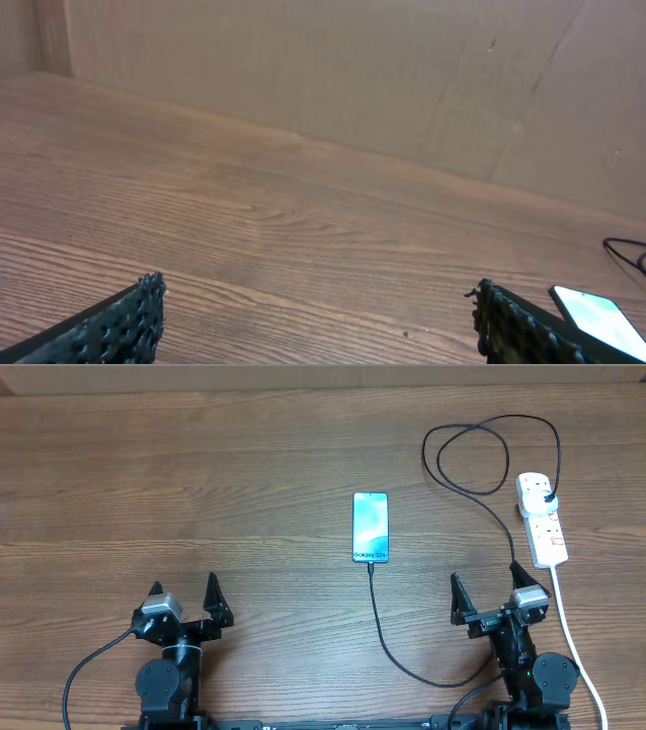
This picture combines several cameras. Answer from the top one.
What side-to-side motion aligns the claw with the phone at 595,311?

Roughly 300 millimetres right.

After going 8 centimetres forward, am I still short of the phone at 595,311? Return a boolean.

true

